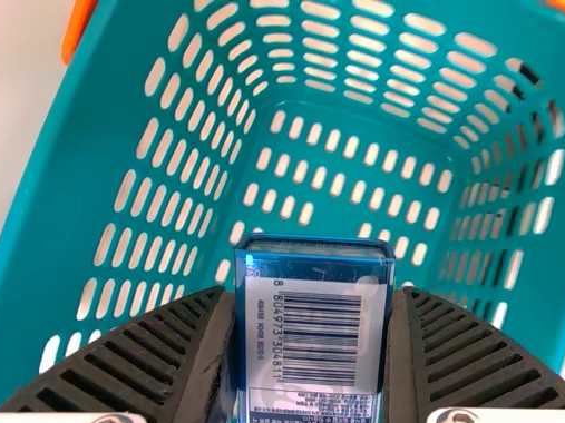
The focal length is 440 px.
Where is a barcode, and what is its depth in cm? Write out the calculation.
Pixel: (321, 322)
Opposite edges: (281, 336), (357, 341)
Size in the image = √((357 − 281)² + (341 − 336)²) = 76 px
Physical size ≈ 2.0 cm
Depth = focal length × physical size / size in the image = 440 × 2.0 / 76 = 11.6 cm
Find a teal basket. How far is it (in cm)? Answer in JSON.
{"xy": [451, 130], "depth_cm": 36.7}
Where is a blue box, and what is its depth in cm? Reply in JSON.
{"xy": [313, 295], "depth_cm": 10.9}
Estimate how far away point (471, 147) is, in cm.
36.5
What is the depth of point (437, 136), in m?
0.385
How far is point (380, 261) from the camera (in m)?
0.107
